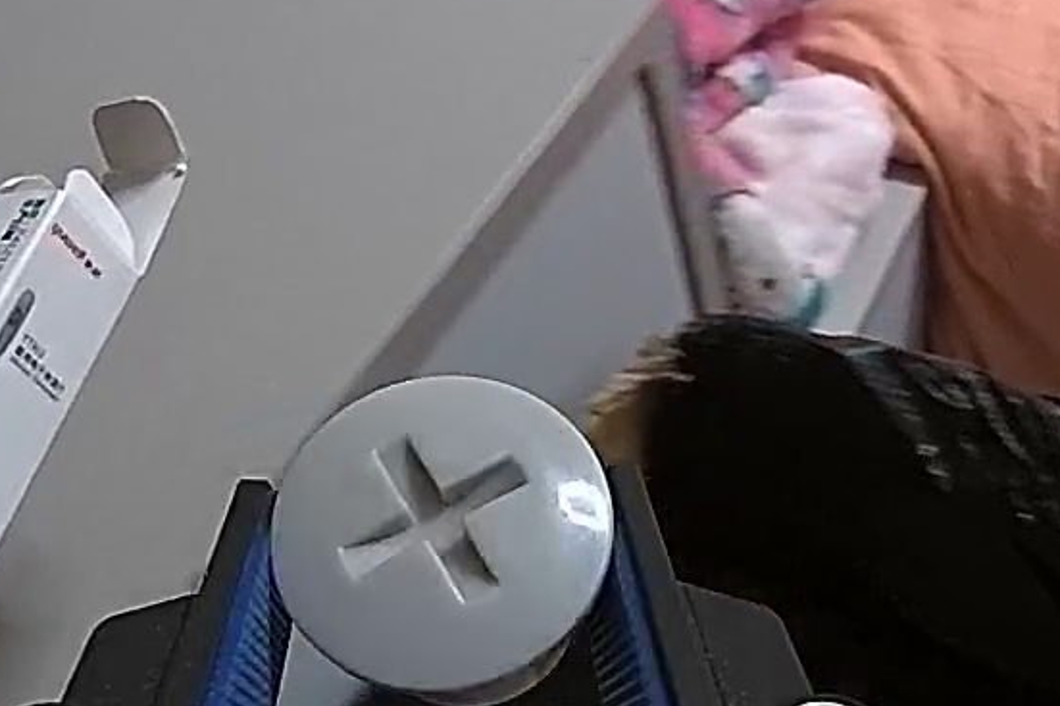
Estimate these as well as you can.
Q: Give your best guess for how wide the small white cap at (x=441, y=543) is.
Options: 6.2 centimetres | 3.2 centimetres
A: 3.2 centimetres
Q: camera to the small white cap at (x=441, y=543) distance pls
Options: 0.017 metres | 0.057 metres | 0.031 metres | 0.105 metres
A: 0.105 metres
